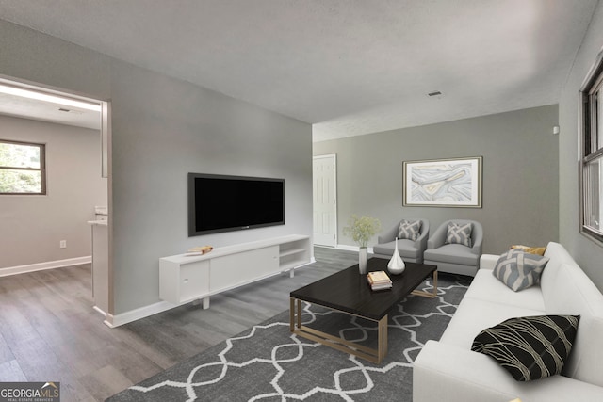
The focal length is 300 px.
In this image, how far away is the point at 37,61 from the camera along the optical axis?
2.37 meters

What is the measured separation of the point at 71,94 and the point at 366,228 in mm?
2987

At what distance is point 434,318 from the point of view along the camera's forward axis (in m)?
2.86

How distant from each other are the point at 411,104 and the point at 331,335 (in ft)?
11.1

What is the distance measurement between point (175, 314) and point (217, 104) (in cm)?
250

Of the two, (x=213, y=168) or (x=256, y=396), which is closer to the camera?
(x=256, y=396)

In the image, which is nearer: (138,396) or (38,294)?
(138,396)

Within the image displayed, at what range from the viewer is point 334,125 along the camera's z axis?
5605 millimetres

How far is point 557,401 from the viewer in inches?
41.6

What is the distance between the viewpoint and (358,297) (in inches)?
96.4

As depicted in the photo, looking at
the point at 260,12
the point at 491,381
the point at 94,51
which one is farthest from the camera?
the point at 94,51

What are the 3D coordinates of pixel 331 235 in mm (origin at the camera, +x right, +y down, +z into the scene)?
(685, 805, 6871)

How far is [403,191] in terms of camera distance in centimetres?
582

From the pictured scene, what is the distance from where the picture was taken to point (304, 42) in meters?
2.59

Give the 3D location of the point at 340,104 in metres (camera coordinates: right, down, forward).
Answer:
(0.56, -1.40, 4.30)

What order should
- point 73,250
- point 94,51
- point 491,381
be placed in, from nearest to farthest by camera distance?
point 491,381, point 94,51, point 73,250

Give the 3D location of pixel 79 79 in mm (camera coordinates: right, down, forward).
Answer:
(-1943, -1064, 2605)

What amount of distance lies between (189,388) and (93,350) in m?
1.06

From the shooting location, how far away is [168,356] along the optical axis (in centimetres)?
226

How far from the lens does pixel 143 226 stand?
304 centimetres

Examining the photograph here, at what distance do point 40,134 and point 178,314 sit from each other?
427 cm

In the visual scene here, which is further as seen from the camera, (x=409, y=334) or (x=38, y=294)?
(x=38, y=294)

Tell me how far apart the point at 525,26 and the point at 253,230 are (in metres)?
3.63
